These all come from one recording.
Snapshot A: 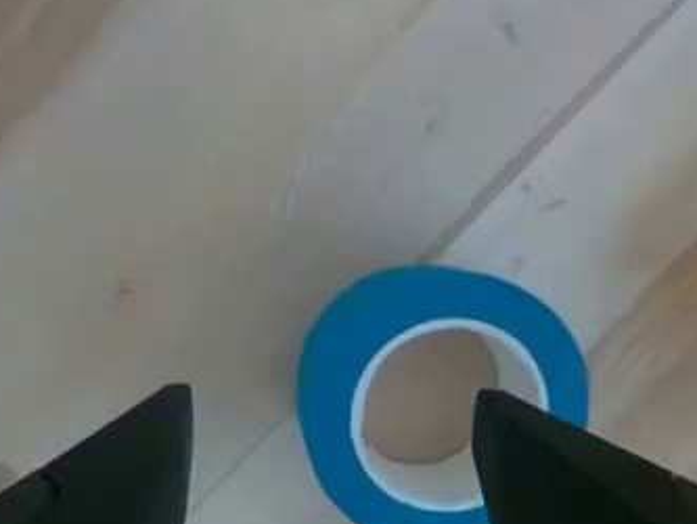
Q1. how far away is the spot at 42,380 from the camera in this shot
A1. roughly 0.151 m

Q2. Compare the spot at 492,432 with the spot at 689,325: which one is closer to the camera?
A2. the spot at 492,432

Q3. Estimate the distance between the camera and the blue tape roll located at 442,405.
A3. roughly 0.167 m

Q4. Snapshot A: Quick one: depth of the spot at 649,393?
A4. roughly 0.177 m

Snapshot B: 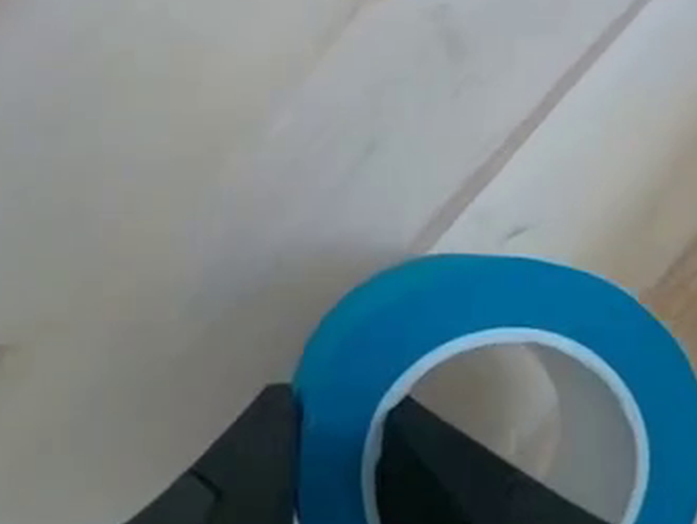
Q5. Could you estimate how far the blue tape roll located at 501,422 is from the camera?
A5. roughly 0.146 m

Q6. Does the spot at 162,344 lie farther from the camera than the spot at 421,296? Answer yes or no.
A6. yes

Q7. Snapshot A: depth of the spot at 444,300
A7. roughly 0.141 m

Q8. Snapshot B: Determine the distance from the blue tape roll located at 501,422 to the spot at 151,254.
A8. roughly 0.080 m

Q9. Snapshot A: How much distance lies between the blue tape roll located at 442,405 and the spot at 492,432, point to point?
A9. roughly 0.068 m

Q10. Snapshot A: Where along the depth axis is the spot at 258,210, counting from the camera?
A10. roughly 0.157 m

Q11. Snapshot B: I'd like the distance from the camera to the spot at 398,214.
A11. roughly 0.139 m

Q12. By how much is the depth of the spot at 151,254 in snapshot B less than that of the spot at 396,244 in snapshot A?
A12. 0.037 m

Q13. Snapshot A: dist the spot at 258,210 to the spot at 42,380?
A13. roughly 0.064 m

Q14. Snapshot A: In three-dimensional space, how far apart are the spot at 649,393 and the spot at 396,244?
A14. roughly 0.075 m

